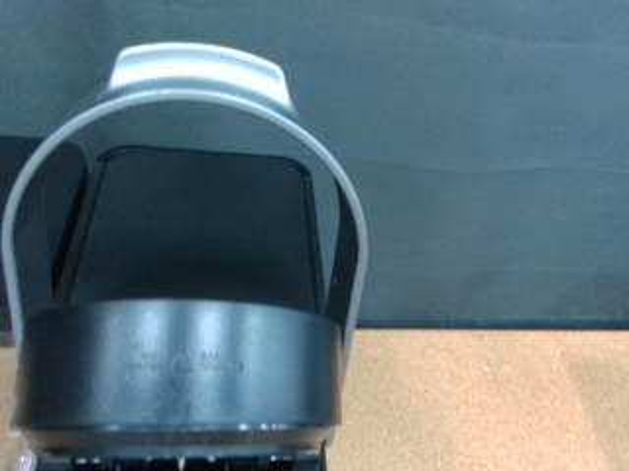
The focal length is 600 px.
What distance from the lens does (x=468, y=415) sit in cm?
60.7

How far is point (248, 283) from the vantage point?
0.937 ft

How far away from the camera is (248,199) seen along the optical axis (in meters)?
0.327

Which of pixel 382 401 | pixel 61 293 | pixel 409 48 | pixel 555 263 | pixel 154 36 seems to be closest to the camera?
pixel 61 293

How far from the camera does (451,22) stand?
1.597ft

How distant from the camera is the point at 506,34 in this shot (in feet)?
1.636

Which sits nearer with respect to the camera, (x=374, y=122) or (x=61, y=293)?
(x=61, y=293)

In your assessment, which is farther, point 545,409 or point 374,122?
point 545,409

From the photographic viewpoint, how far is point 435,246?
630mm

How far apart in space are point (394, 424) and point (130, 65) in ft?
1.590

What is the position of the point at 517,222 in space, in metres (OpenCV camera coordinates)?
(0.203, -0.013, 0.632)

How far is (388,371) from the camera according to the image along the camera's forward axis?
0.628 metres

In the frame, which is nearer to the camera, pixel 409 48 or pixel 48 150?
pixel 48 150

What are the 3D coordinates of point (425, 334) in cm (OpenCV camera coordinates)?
(11.3, 11.1, 67.1)

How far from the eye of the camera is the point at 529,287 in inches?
27.38

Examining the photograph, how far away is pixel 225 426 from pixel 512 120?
46.7cm

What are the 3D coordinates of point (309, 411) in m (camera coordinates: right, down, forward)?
(-0.004, 0.052, 0.178)

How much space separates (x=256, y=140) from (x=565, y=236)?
1.172ft

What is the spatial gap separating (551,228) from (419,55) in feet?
0.853

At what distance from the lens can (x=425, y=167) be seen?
57.0 cm

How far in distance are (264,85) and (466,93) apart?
37.8 cm

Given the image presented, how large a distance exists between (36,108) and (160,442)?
0.400m

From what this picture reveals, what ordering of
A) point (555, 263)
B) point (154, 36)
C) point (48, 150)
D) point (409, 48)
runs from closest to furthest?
point (48, 150), point (154, 36), point (409, 48), point (555, 263)
